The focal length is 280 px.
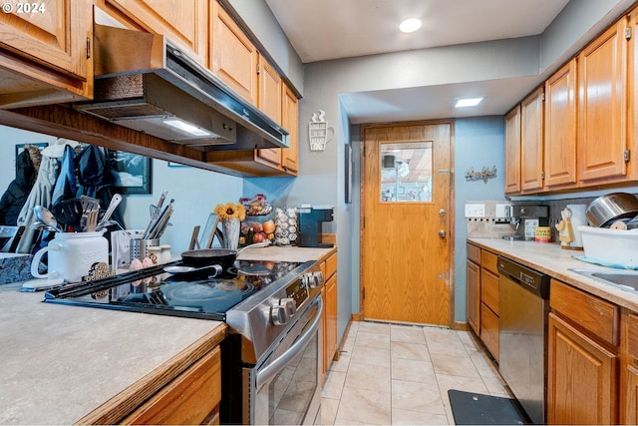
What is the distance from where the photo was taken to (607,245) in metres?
1.37

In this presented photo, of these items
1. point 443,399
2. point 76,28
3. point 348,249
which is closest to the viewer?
point 76,28

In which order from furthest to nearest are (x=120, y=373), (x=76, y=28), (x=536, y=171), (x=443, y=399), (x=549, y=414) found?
(x=536, y=171) → (x=443, y=399) → (x=549, y=414) → (x=76, y=28) → (x=120, y=373)

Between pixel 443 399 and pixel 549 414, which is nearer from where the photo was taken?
pixel 549 414

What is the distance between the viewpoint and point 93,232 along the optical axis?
1025 millimetres

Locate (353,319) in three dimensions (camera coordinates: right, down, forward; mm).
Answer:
(365, 1133, 2994)

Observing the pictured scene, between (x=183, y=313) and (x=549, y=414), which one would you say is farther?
(x=549, y=414)

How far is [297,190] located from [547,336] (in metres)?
1.76

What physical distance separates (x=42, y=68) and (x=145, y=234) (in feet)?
2.96

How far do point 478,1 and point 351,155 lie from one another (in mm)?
1536

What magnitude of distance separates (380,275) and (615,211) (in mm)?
1884

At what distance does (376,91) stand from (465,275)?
194 centimetres

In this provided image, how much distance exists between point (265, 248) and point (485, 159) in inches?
89.8

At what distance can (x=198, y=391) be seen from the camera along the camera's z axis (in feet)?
1.94

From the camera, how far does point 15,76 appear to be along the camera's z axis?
0.63 meters

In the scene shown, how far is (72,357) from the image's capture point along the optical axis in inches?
19.8

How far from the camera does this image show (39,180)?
86.5 inches

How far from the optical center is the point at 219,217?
6.00ft

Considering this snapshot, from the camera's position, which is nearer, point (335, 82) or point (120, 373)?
point (120, 373)

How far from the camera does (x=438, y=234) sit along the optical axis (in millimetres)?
2857

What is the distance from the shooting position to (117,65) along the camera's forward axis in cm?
73

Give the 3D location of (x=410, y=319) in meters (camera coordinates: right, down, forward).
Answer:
(0.94, 1.10, 2.90)

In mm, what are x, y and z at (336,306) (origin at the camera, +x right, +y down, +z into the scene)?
(130, 696, 2094)
